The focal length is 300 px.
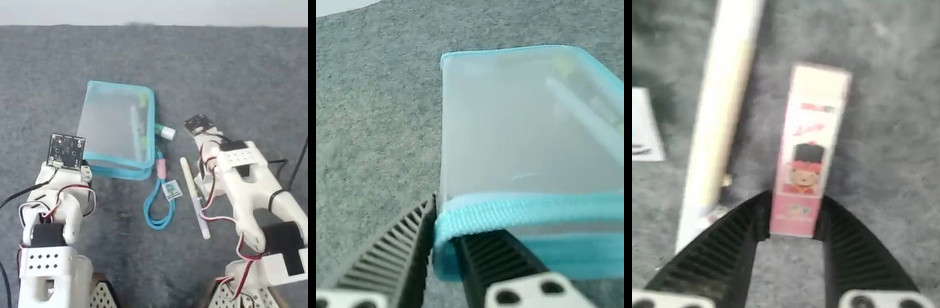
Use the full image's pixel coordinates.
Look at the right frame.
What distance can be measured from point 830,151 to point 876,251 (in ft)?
0.115

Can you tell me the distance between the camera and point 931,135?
105 mm

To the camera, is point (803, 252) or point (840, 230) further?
point (803, 252)

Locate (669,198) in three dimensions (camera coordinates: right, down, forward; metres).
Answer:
(-0.045, 0.017, 0.120)

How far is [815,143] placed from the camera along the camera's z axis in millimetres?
92

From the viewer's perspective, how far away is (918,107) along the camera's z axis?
0.101 m

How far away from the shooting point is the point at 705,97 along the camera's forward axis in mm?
93

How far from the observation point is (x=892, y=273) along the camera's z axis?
0.279 feet

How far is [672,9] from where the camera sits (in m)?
0.092

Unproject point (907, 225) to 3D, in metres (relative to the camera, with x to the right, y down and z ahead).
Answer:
(0.050, 0.029, 0.121)

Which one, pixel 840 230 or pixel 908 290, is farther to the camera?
pixel 840 230

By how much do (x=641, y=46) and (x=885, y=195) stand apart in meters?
0.100

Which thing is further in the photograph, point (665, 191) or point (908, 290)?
point (665, 191)

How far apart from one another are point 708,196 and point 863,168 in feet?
0.188

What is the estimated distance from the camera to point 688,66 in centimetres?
9.8

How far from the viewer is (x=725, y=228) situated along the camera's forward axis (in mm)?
102

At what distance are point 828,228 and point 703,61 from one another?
70mm

